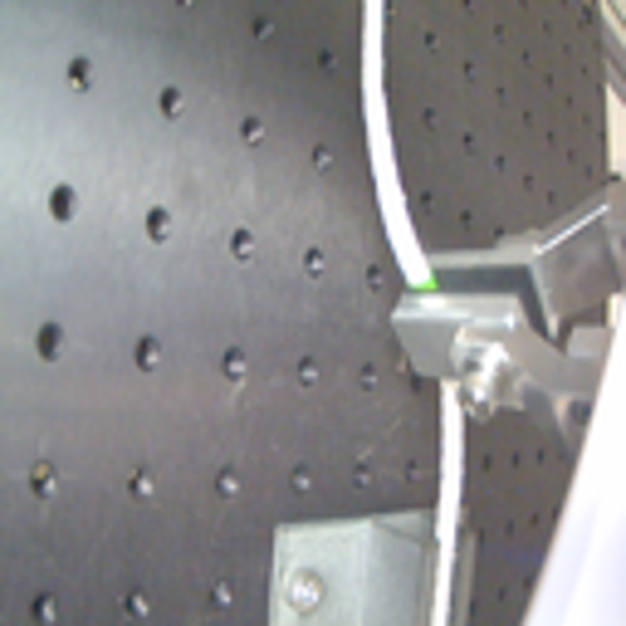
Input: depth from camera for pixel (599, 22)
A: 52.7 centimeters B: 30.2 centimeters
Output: B
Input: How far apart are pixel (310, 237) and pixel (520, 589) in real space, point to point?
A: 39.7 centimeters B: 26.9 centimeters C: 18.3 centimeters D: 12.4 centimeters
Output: C
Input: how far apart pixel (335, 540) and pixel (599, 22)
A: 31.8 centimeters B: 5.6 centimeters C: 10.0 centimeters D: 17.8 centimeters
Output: A
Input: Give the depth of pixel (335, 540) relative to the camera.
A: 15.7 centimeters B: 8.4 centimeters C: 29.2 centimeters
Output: A
